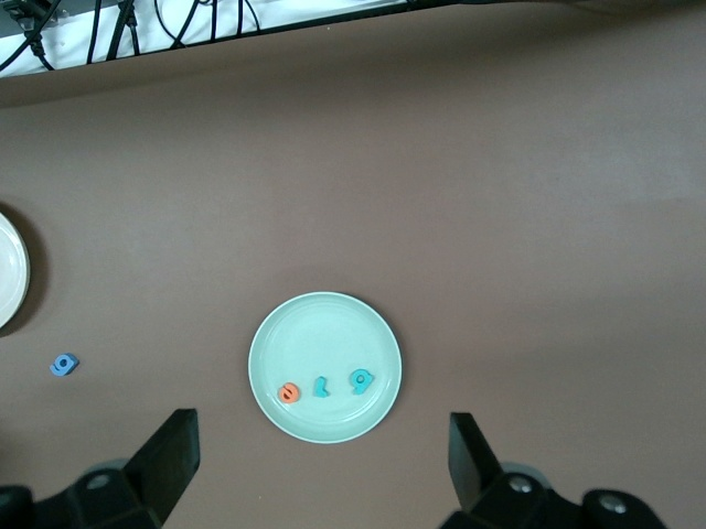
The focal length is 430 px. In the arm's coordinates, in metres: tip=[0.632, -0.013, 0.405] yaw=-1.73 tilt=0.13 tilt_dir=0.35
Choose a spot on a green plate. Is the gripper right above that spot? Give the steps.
Green plate: pixel (324, 344)
Where the gripper would land: (364, 310)
Offset right in the picture ≈ -0.053 m
Offset up in the picture ≈ -0.046 m
Picture right, in the arm's axes = (cos(yaw), sin(yaw)) = (cos(-1.73), sin(-1.73)) = (-0.159, -0.987)
Picture up, in the arm's axes = (-sin(yaw), cos(yaw)) = (0.987, -0.159)
Move = offset right × picture right + offset up × picture up = -0.053 × (-0.159, -0.987) + (-0.046) × (0.987, -0.159) = (-0.037, 0.060) m
Target = tip + move = (0.632, -0.013) + (-0.037, 0.060) = (0.595, 0.047) m
Distance to move = √((-0.037)² + 0.060²) = 0.070 m
Lined up (within 0.02 m)? 0.070 ≥ 0.02, so no
